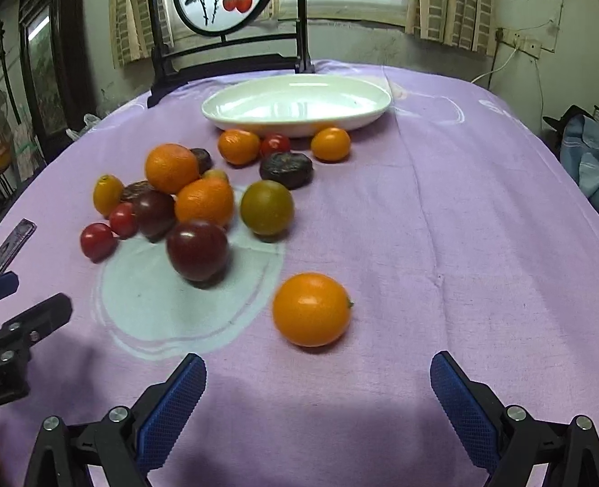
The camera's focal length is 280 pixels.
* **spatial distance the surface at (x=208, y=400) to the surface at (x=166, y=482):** 2.1in
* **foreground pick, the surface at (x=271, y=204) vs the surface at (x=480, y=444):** the surface at (x=480, y=444)
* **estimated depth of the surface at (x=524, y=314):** 5.3in
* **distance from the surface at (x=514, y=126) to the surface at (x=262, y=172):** 17.6in
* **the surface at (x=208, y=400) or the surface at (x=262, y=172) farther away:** the surface at (x=262, y=172)
